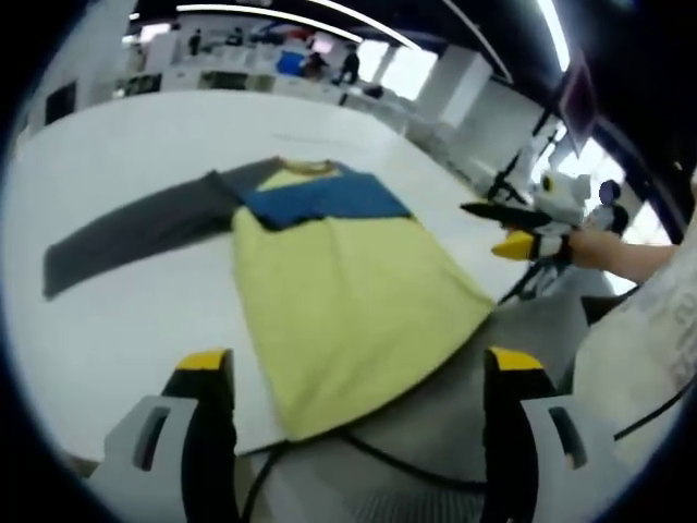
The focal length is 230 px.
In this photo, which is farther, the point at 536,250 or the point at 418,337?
the point at 418,337

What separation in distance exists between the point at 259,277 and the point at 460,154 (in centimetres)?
556.6

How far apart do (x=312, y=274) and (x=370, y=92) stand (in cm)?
320.1

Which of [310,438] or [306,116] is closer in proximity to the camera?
[310,438]

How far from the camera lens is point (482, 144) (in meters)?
4.148

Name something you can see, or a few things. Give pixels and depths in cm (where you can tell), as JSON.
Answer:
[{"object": "brownish collar", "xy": [309, 168], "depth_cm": 42.7}, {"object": "big white table", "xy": [119, 315]}, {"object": "garment", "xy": [349, 294], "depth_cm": 26.4}, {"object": "dark grey sleeve", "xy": [136, 230]}]

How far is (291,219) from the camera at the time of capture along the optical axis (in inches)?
11.82

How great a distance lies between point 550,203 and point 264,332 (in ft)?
1.195

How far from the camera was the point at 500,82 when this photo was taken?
3323mm

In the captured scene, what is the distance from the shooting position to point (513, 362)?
0.260 ft

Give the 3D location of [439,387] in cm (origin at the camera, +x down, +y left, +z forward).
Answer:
(15.2, -9.4, 22.3)

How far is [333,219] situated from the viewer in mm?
348

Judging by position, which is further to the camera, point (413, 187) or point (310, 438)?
point (413, 187)

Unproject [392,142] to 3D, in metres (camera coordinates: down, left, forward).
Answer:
(-0.476, -0.148, 0.889)

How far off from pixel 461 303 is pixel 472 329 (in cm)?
4.8

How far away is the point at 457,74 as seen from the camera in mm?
3005

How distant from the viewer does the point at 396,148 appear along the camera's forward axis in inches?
32.84

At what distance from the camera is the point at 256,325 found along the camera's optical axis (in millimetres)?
192
